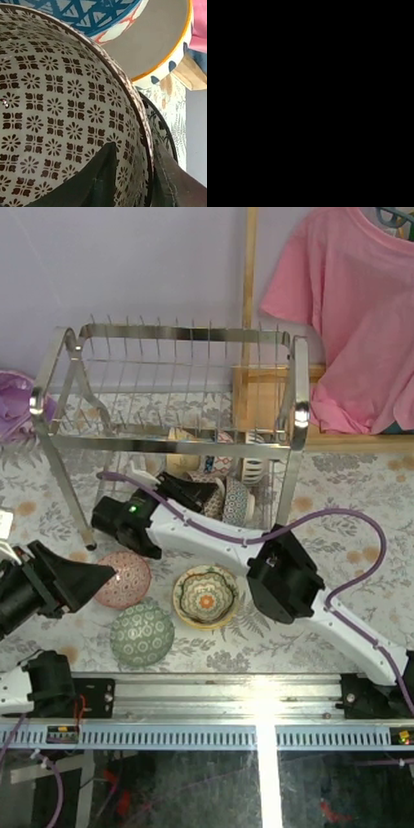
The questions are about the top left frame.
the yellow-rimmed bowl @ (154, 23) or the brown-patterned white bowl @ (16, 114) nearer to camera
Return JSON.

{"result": "brown-patterned white bowl"}

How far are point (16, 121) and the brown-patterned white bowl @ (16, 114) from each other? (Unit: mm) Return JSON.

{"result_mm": 4}

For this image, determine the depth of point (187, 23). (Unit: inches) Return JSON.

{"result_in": 8.4}

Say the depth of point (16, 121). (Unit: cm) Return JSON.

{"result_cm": 18.4}

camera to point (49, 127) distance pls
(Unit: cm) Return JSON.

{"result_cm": 18.4}

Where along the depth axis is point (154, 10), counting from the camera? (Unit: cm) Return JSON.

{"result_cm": 22.4}

